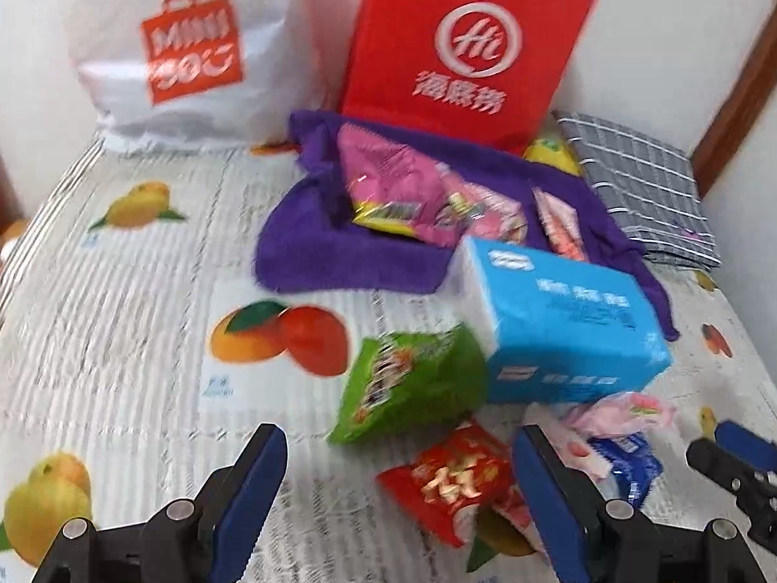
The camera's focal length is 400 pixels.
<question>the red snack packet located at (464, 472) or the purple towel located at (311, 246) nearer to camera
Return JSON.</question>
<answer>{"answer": "red snack packet"}</answer>
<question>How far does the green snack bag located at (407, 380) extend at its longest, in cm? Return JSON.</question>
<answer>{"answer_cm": 7.7}</answer>
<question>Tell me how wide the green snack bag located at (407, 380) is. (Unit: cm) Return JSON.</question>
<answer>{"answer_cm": 5.2}</answer>
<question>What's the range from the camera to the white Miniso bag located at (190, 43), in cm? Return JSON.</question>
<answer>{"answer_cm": 23.7}</answer>
